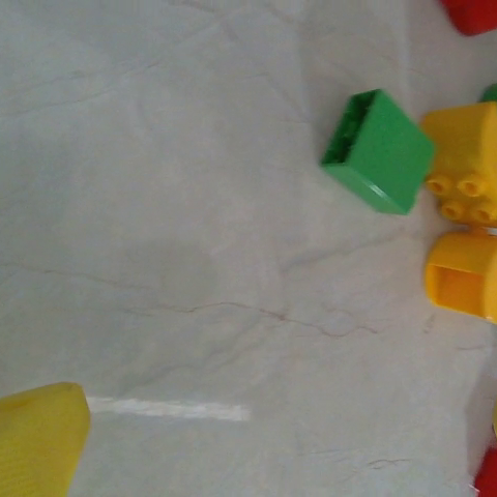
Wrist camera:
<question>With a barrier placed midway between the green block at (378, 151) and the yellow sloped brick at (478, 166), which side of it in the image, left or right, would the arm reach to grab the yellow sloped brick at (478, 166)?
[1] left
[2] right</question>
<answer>2</answer>
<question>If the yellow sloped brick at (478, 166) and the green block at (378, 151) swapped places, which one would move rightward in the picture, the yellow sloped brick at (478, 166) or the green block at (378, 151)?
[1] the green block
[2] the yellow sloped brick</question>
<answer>1</answer>
